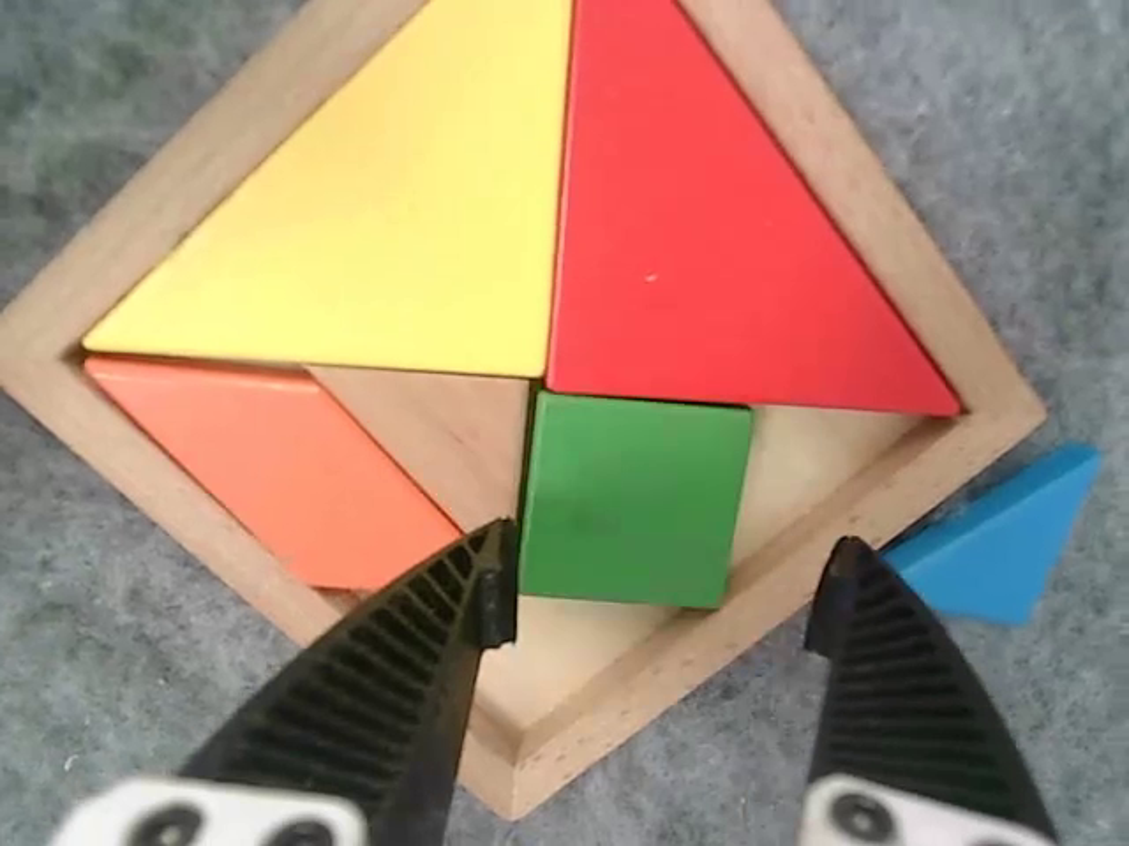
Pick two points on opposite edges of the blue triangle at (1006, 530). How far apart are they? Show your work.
True span: about 2.0 cm
Endpoints: (984, 493), (1043, 589)
Span in the image = sqrt((1043 - 984)^2 + (589 - 493)^2) = 113 px
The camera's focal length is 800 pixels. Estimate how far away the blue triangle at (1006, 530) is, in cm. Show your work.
Depth = focal length * true span / span in the image = 800 * 2.0 / 113 = 14.2 cm
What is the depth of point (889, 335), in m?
0.128
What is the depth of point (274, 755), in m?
0.079
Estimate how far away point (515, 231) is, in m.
0.119
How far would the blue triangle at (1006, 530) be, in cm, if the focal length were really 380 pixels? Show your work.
Depth = focal length * true span / span in the image = 380 * 2.0 / 113 = 6.7 cm
